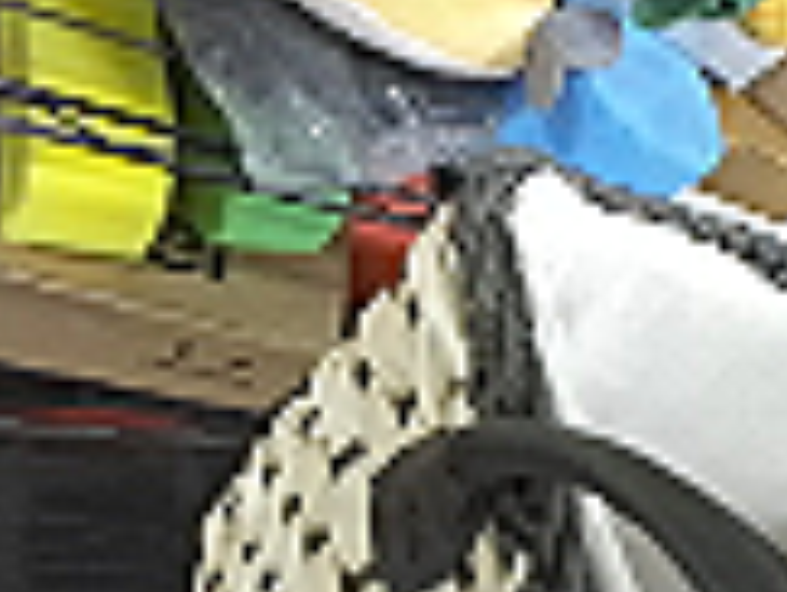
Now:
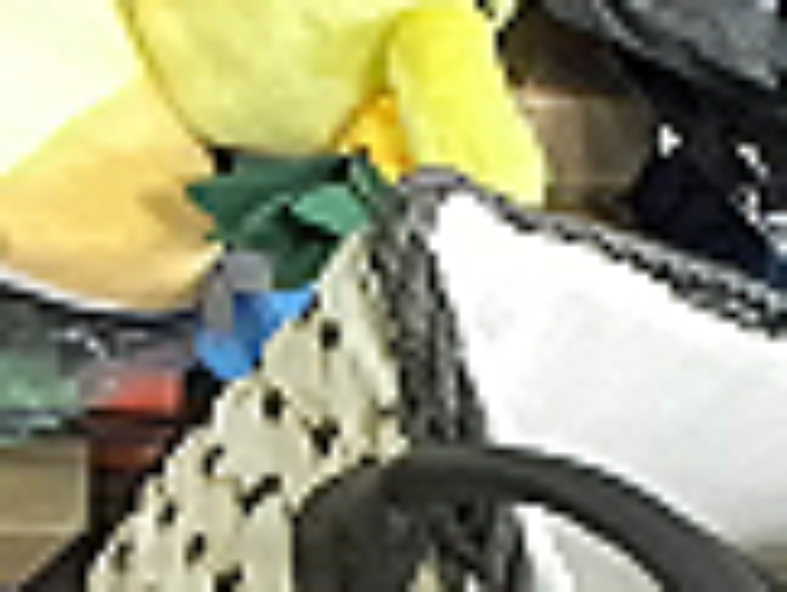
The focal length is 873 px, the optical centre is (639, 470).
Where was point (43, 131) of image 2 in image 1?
out of view
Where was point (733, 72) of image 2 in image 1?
out of view
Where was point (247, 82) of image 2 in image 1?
out of view
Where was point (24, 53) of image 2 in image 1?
out of view
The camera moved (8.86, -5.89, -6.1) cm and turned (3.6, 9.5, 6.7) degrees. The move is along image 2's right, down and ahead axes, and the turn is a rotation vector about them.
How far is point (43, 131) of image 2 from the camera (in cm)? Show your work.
In image 1: out of view, so can't triangulate
Depth by eye ≈ 36.8 cm
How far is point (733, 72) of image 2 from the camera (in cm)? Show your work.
In image 1: out of view, so can't triangulate
Depth by eye ≈ 49.6 cm
